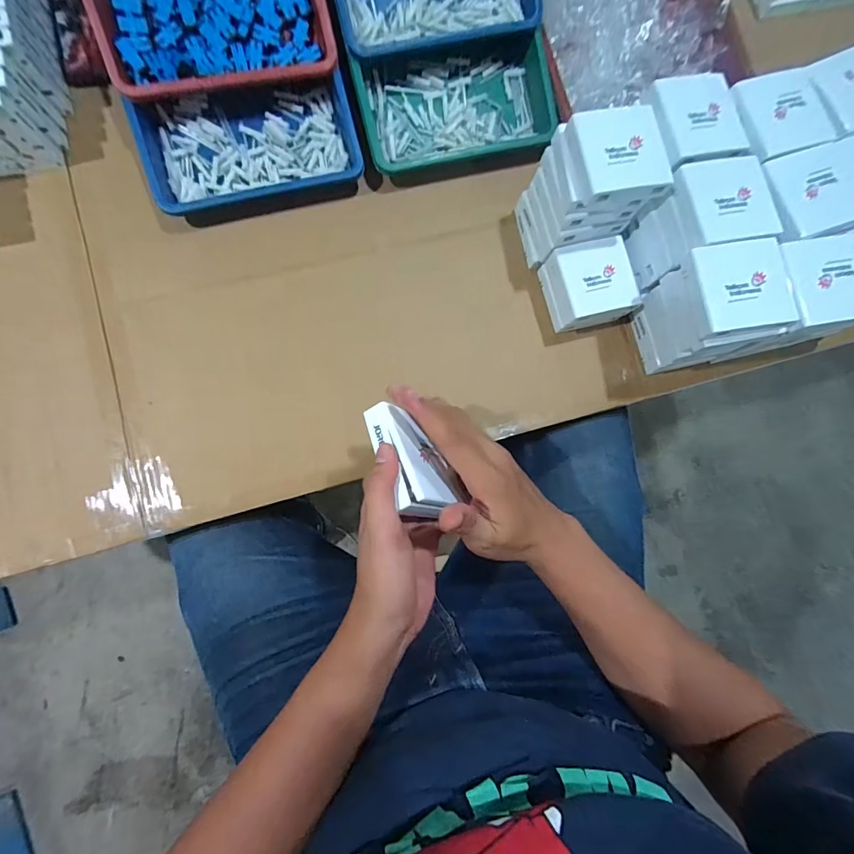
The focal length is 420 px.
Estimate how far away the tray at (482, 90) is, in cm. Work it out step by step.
Opposite edges: (361, 120), (550, 79)
True size ≈ 24.5 cm
Size in the image = √((550 - 361)² + (120 - 79)²) = 193 px
Depth = focal length · true size / size in the image = 420 · 24.5 / 193 = 53.3 cm
